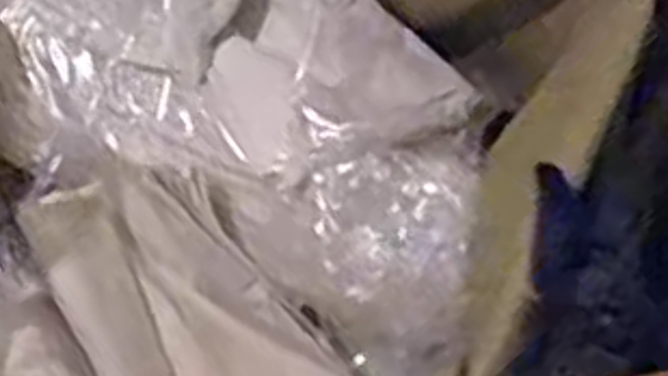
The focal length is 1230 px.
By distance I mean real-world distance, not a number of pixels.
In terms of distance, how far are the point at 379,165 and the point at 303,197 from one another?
0.273ft

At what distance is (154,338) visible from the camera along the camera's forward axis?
1070mm

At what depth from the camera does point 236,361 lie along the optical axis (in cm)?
113.2

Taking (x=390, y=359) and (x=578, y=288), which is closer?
(x=578, y=288)

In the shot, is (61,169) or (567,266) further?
(61,169)

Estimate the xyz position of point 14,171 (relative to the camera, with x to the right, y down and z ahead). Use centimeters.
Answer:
(-30.8, -1.5, 117.2)

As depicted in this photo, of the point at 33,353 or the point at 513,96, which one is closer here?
the point at 33,353

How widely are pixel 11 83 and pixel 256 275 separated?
30.0 centimetres

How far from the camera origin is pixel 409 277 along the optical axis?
104.4cm

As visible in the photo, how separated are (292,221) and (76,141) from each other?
22.0cm

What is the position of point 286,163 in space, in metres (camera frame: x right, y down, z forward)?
(-0.041, -0.022, 1.075)

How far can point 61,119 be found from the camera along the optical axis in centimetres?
114.3

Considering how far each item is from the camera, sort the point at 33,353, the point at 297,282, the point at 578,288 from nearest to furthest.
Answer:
the point at 578,288 < the point at 33,353 < the point at 297,282

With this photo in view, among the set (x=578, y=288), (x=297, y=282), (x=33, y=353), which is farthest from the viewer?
(x=297, y=282)

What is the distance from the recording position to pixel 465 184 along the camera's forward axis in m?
1.07

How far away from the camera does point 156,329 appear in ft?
3.52

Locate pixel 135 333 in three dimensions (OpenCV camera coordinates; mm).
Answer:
(-172, 126, 1064)

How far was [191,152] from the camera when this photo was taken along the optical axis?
1.12m

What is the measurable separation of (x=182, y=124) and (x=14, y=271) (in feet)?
0.74

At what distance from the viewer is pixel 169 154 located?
3.682ft

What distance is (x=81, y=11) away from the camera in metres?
1.13

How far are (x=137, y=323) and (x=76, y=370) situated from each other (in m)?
0.07

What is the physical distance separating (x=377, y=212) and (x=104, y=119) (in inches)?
11.04
